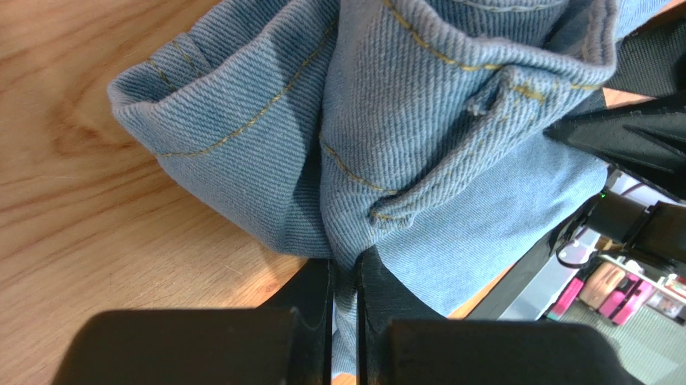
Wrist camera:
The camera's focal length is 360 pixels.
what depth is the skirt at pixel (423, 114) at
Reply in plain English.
From where the picture was taken, the skirt at pixel (423, 114) is about 9.0 centimeters away.
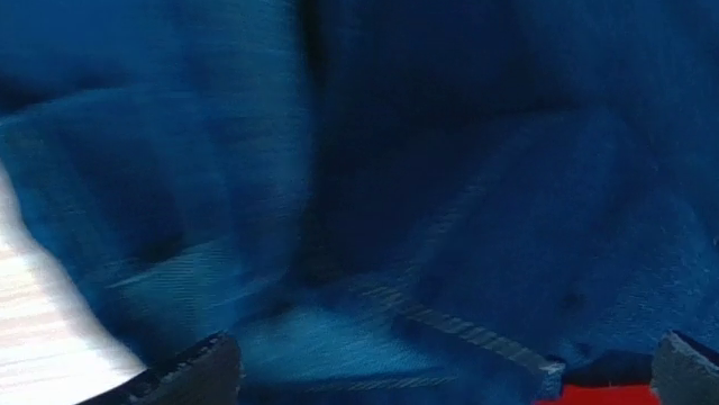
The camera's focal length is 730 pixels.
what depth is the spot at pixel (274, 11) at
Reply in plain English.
From where the picture was taken, the spot at pixel (274, 11) is about 17.6 centimeters away.
